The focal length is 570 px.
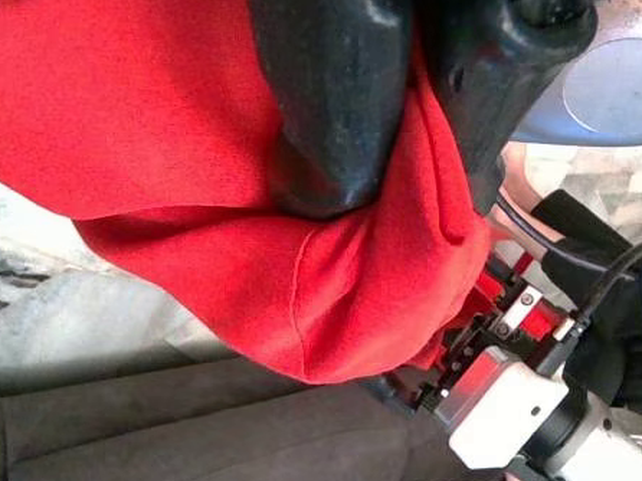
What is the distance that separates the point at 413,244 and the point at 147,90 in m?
0.046

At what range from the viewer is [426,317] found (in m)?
0.076

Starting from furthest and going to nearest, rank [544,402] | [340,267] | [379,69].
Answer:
[544,402], [340,267], [379,69]

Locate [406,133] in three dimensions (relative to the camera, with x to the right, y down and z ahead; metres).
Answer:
(0.010, -0.012, 0.064)

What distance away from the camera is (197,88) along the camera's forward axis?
0.085m

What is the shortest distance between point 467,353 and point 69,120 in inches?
7.79

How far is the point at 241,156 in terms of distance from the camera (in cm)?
8.8

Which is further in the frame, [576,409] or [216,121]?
[576,409]

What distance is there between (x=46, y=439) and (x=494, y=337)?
35.51 inches

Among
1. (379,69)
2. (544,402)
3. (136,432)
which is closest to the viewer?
(379,69)

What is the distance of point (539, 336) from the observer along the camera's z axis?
0.247m

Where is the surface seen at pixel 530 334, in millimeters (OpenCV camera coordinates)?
(95, 43, 251)

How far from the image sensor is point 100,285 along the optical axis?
1.018 meters

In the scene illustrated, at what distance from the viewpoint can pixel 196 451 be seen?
95.8 cm

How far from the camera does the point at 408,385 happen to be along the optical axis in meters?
0.249

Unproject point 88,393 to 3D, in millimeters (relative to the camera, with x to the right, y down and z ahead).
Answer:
(-404, 268, 1019)

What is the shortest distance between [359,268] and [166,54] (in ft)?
0.138

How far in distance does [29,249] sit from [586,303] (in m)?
0.892

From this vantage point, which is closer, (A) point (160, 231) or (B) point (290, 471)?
(A) point (160, 231)

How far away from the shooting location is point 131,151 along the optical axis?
0.297 feet

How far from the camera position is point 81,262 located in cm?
97.6

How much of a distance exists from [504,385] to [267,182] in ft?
0.556

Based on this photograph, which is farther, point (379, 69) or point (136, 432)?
point (136, 432)
